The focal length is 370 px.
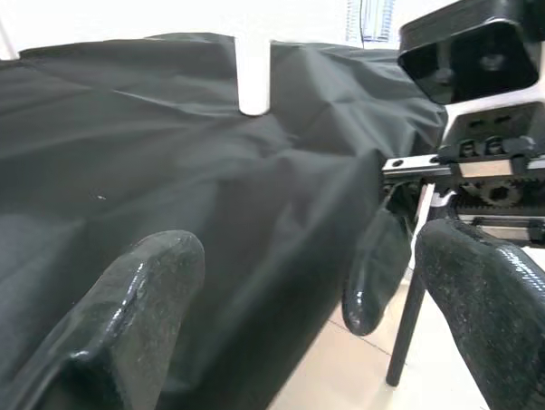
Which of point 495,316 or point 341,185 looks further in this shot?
point 341,185

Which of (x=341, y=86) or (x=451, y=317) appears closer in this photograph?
(x=451, y=317)

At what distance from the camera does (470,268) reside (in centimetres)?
7.8

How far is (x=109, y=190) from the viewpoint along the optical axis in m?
0.20

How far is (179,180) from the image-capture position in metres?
0.21

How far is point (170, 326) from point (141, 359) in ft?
0.05

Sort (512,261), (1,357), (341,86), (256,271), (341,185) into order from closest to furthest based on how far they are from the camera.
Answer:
(512,261) < (1,357) < (256,271) < (341,185) < (341,86)

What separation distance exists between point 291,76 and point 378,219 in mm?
248

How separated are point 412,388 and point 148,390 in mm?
854

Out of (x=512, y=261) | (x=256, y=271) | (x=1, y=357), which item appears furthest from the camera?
(x=256, y=271)

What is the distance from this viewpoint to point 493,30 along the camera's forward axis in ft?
0.36

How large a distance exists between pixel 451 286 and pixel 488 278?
0.045 feet

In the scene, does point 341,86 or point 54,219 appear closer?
point 54,219

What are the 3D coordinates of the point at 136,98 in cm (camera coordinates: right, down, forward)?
(-12.2, -9.6, 33.3)

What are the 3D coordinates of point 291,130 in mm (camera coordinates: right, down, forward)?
(15, -58, 286)

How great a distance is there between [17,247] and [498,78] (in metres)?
0.20

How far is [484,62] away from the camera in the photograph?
121 mm

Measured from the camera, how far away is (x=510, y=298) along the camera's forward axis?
0.215ft

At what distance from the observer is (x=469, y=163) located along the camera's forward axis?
5.59 inches

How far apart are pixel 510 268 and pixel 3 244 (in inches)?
7.23

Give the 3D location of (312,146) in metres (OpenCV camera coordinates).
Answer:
(0.029, -0.042, 0.262)

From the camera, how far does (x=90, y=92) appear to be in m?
0.35

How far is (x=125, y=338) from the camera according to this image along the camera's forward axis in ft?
0.20
